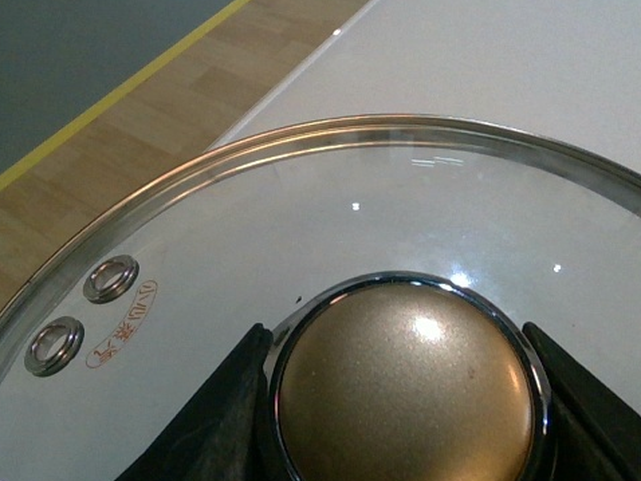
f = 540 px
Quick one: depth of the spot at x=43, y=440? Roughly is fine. About 0.14 m.
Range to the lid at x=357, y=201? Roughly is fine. About 0.18 m.
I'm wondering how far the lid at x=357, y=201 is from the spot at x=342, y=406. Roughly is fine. About 0.11 m.
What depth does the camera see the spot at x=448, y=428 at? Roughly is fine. About 0.08 m.
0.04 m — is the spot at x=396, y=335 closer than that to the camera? No.
